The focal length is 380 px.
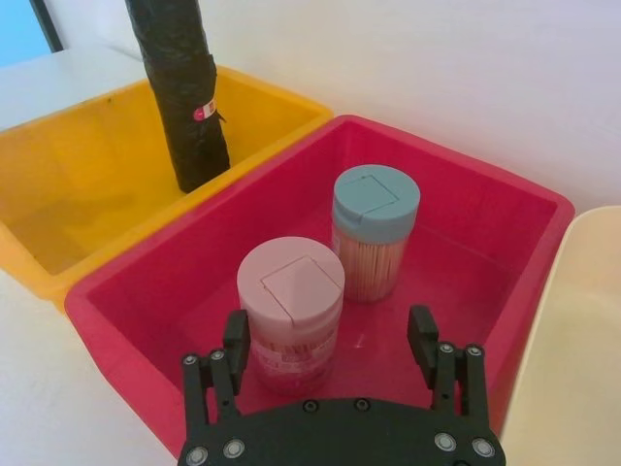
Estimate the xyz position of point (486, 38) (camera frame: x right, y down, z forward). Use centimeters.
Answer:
(12.3, -13.5, 26.5)

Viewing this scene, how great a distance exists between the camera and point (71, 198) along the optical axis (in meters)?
0.33

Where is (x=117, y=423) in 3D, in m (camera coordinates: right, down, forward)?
(-0.105, 0.104, 0.207)

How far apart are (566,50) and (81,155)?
1.216 ft

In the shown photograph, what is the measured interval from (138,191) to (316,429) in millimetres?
296

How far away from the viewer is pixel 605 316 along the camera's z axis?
0.26m

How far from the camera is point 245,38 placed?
1.290 ft

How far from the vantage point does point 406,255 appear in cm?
29.1

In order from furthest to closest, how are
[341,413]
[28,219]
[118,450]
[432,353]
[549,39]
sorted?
[28,219]
[549,39]
[118,450]
[432,353]
[341,413]

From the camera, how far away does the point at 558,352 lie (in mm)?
238

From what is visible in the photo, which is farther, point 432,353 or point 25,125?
point 25,125

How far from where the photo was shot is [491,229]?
271 millimetres

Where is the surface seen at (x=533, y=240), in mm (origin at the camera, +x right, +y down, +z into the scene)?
(149, 5, 254)

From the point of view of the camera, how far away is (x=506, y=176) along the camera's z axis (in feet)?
0.83

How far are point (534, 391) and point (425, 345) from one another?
0.396ft

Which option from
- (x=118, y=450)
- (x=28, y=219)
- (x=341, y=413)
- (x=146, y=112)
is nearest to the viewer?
(x=341, y=413)

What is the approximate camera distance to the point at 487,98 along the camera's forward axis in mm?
286

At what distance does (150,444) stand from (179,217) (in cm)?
12.2

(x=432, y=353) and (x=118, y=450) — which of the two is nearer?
(x=432, y=353)

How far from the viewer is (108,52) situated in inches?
22.68

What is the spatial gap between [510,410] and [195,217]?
178 mm

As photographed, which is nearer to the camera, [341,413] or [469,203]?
[341,413]

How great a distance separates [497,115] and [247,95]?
0.21 meters
